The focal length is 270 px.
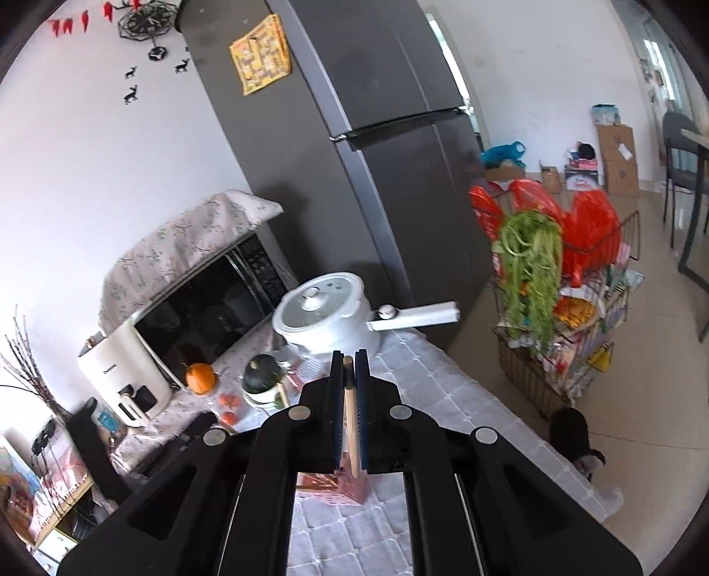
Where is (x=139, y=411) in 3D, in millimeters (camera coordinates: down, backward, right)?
(329, -537, -585)

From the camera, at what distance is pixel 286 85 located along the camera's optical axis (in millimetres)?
543

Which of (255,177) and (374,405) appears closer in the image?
(374,405)

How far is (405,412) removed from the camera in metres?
0.074

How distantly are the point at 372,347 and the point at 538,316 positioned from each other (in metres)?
0.392

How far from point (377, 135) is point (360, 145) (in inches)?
3.12

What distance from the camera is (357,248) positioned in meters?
0.788

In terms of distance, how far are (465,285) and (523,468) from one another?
104.2 centimetres

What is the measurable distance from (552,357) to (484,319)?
567 mm

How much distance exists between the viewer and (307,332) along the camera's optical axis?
0.568m

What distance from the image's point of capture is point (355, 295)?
0.602 meters

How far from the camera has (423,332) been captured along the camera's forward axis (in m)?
0.879

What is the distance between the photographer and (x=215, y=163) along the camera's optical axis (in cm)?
88.7

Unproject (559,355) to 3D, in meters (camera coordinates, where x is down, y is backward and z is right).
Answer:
(0.131, -0.436, 0.440)

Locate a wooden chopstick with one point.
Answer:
(351, 425)

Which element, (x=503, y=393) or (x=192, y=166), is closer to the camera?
(x=503, y=393)

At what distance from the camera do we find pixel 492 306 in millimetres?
1050

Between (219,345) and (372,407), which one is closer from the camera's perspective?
(372,407)
